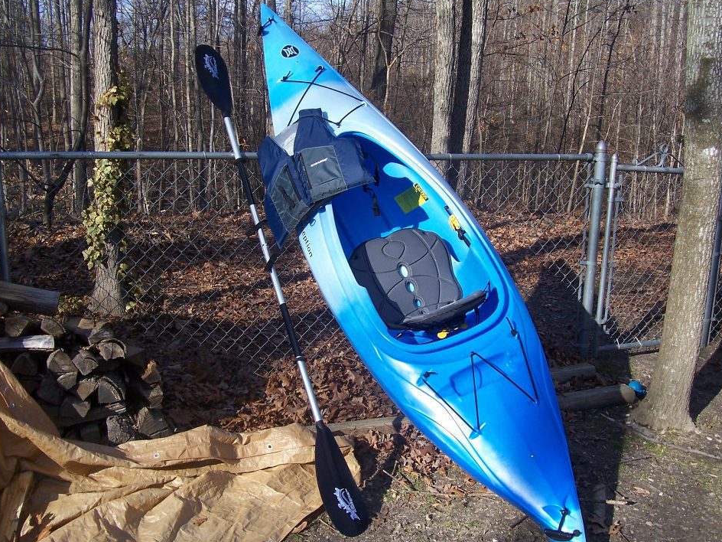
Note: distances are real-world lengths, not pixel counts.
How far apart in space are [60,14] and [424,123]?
9.42 m

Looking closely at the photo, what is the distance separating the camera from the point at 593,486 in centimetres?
330

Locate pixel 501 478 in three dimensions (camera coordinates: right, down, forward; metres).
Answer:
(0.71, 1.04, 2.85)

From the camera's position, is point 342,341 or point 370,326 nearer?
point 370,326

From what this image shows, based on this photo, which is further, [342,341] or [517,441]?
[342,341]

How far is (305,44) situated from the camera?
194 inches

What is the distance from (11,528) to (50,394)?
74 cm

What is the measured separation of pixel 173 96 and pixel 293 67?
9.12 m

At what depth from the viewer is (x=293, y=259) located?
725 centimetres

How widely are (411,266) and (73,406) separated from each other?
2.22 meters

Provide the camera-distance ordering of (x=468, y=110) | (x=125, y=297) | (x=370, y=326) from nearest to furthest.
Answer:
(x=370, y=326) → (x=125, y=297) → (x=468, y=110)

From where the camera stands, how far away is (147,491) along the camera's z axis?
9.45 feet

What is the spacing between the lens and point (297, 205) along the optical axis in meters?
3.52

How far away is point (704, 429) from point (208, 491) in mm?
3273

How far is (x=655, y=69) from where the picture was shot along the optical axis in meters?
15.5

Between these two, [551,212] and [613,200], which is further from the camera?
[551,212]

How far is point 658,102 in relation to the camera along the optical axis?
1501 centimetres

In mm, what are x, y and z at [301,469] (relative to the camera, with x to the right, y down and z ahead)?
(-331, 1110, 3192)

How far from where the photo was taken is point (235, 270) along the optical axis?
6602 millimetres

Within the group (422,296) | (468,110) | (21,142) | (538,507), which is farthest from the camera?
(21,142)

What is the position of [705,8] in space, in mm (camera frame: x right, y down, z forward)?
(2033, -1549, 3344)

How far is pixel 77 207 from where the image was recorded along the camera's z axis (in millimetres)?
8231

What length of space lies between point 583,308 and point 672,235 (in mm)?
5313
